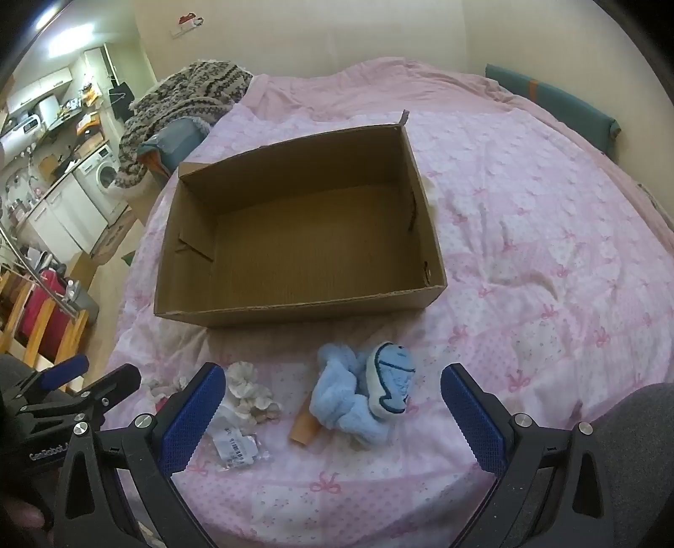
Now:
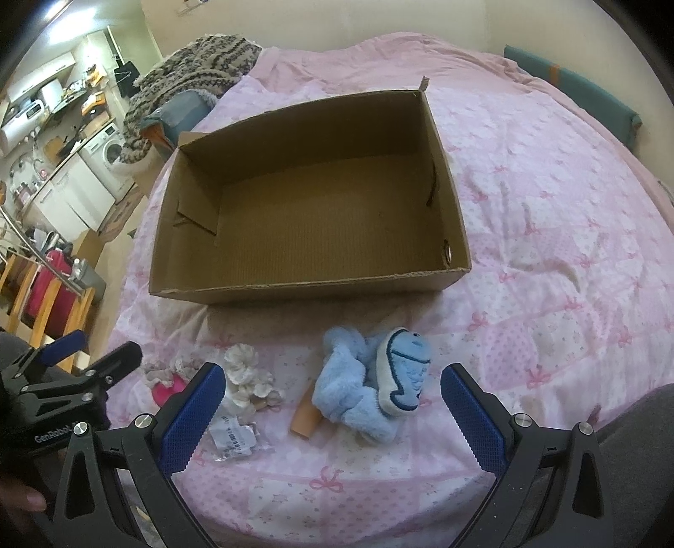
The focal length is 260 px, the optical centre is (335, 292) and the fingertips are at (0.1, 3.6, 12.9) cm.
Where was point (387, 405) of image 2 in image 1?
[377, 409]
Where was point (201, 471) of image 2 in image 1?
[205, 481]
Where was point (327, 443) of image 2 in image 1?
[324, 450]
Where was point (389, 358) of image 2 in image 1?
[377, 368]
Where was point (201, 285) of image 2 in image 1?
[202, 307]
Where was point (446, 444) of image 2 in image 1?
[433, 445]
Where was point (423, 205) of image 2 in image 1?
[405, 231]
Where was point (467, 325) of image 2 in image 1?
[448, 338]
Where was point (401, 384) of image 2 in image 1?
[388, 390]
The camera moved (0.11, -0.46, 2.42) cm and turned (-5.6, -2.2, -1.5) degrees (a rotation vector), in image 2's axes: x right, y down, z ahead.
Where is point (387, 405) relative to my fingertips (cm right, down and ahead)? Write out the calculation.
Same point in image 1: (377, 409)
Lens distortion: small
With the camera's turn undone = (377, 409) rotated by (5.6, 2.2, 1.5) degrees = (383, 381)
Shift in y = 381 - 405 = -24 px
Pixels from centre = 381 - 292 = 89 px
Depth = (focal length * move down - pixels from centre * move ahead) / shift = (260 * (-0.46) - 89 * 2.42) / (-24) = (-119.6 - 215.38) / (-24) = -334.98 / (-24) = 14.0 cm
Right of the camera ~ 3.1 cm
Down from the camera ~ 6.6 cm
Offset = (right, down, depth) - fingertips = (3.1, 6.6, 14.0) - (0.1, 3.6, 12.9) = (3.0, 3.0, 1.1) cm
Between the fingers? no
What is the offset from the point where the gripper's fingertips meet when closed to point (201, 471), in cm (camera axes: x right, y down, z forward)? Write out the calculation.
Same point in image 1: (205, 481)
Lens distortion: too large to triangulate
Depth ~ 17.0 cm
Right of the camera ~ -12.0 cm
Down from the camera ~ 16.2 cm
Offset = (right, down, depth) - fingertips = (-12.0, 16.2, 17.0) - (0.1, 3.6, 12.9) = (-12.1, 12.6, 4.1) cm
Between the fingers? no
